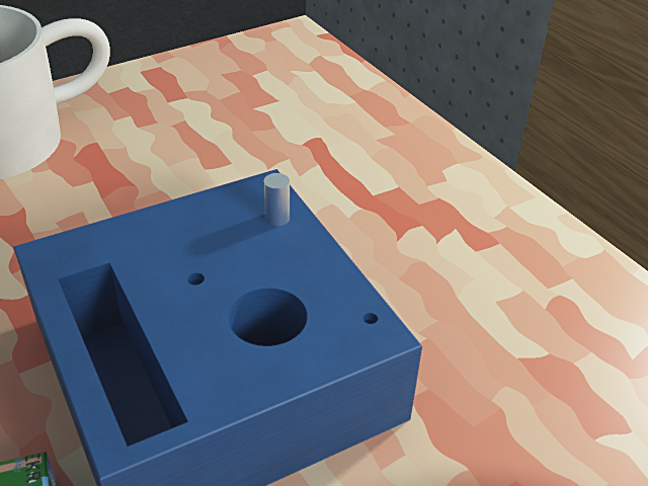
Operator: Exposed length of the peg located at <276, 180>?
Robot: 0.021 meters.
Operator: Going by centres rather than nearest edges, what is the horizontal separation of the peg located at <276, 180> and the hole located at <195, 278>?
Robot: 0.051 meters.
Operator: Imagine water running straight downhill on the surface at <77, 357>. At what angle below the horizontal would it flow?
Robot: 0 degrees.
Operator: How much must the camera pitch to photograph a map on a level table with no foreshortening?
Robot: 48 degrees.
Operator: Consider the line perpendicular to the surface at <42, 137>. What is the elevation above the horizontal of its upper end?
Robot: 4 degrees.
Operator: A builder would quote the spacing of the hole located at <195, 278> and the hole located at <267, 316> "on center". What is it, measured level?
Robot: 0.036 meters.
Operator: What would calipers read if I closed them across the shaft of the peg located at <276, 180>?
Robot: 0.011 meters.
